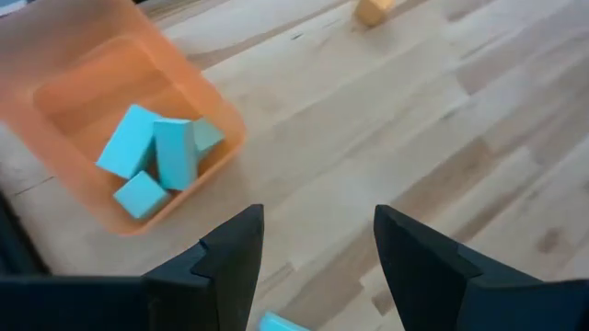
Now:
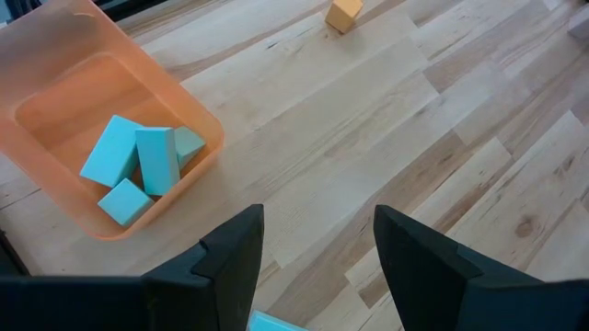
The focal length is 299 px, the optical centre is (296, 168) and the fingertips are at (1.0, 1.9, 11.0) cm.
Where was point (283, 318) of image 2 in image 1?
[296, 321]
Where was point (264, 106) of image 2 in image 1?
[286, 100]
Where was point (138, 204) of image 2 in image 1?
[154, 198]
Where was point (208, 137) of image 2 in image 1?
[228, 131]
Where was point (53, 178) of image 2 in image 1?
[69, 166]
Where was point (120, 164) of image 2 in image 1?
[136, 155]
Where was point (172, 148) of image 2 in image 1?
[190, 141]
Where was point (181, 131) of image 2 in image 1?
[201, 123]
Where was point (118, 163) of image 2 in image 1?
[135, 154]
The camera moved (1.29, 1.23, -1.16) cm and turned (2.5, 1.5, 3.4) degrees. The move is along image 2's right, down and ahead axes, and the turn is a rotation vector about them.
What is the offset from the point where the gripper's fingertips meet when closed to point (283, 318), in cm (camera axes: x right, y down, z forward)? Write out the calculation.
In image 1: (296, 321)
Lens distortion: small
Without the rotation = (296, 321) rotated by (-2.5, -1.5, -3.4) degrees = (298, 338)
Shift in y = 338 − 318 = 20 px
Pixels from centre = 338 − 168 = 170 px
Depth = (focal length × move down − pixels from centre × move ahead) ÷ shift = (299 × 1.23 − 170 × (-1.16)) ÷ 20 = (367.77 − (-197.2)) ÷ 20 = 564.97 ÷ 20 = 28.2 cm
Right of the camera = (x − centre x) × depth ÷ focal length = (283 − 296) × 28.2 ÷ 299 = -1.2 cm
Down from the camera = (y − centre y) × depth ÷ focal length = (318 − 168) × 28.2 ÷ 299 = 14.1 cm
Offset = (right, down, depth) − fingertips = (-1.2, 14.1, 28.2) − (1.0, 1.9, 11.0) = (-2.2, 12.2, 17.2) cm
Would closing now pinch that exact spot? no
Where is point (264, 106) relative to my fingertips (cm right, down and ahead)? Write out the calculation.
In image 1: (286, 100)
Lens distortion: small
Without the rotation = (286, 100) rotated by (-2.5, -1.5, -3.4) degrees = (275, 114)
Shift in x = 275 − 264 = 11 px
Pixels from centre = 275 − 296 = -21 px
Depth = (focal length × move right − pixels from centre × move ahead) ÷ shift = (299 × 1.29 − (-21) × (-1.16)) ÷ 11 = (385.71 − 24.36) ÷ 11 = 361.35 ÷ 11 = 32.9 cm
Right of the camera = (x − centre x) × depth ÷ focal length = (264 − 296) × 32.9 ÷ 299 = -3.5 cm
Down from the camera = (y − centre y) × depth ÷ focal length = (106 − 168) × 32.9 ÷ 299 = -6.8 cm
Offset = (right, down, depth) − fingertips = (-3.5, -6.8, 32.9) − (1.0, 1.9, 11.0) = (-4.5, -8.7, 21.9) cm
Would closing now pinch that exact spot? no
